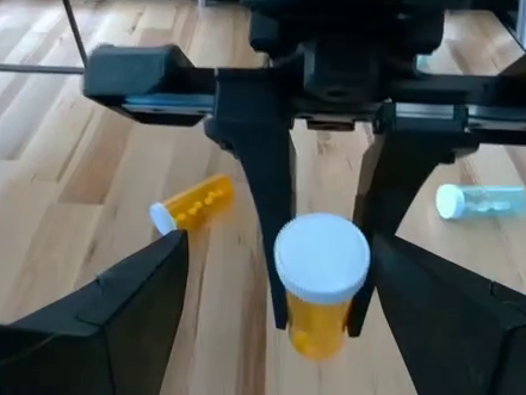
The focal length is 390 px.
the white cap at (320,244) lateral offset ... Right: 1 centimeter.
